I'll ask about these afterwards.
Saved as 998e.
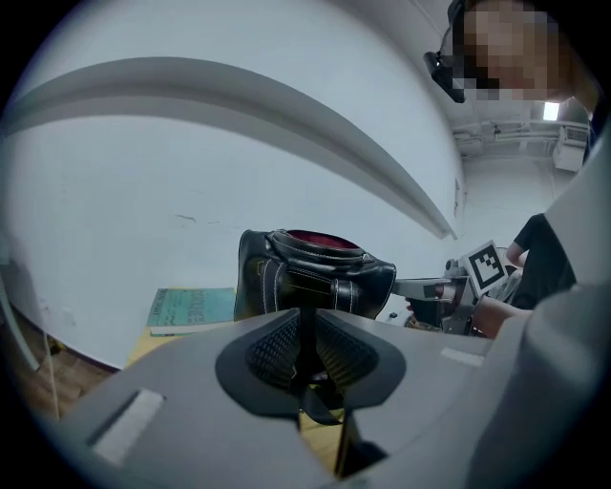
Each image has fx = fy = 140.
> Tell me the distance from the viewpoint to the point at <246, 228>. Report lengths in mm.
It's roughly 527 mm from the lens.
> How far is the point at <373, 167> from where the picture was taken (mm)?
Looks like 761 mm.
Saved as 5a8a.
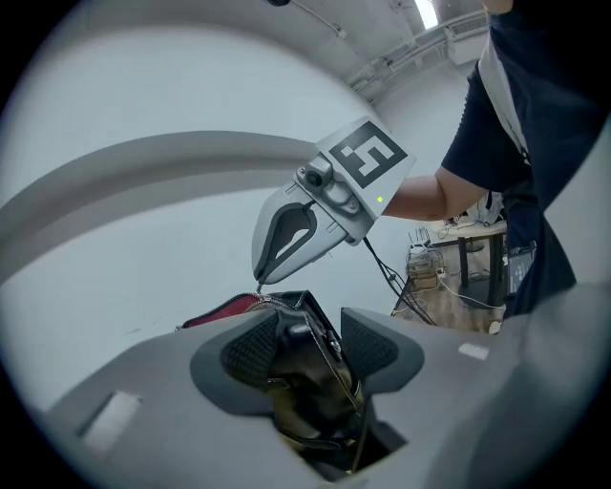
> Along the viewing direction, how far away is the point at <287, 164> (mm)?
I'd estimate 726 mm.
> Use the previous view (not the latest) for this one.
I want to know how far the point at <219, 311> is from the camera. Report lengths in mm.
341 mm.
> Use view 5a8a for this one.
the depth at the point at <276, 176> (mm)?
About 675 mm.
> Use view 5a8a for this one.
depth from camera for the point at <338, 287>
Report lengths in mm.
805 mm, roughly.
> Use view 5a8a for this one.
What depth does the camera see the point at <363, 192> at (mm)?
It's roughly 115 mm from the lens.
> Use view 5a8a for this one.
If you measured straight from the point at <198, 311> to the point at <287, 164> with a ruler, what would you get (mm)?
The distance is about 781 mm.
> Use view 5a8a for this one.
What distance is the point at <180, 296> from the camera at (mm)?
About 360 mm.
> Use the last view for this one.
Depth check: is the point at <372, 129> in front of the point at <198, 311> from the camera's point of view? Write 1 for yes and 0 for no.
1
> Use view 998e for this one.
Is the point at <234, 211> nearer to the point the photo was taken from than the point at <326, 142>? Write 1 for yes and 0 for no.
1
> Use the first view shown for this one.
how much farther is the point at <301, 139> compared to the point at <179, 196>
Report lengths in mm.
Around 166 mm, I think.
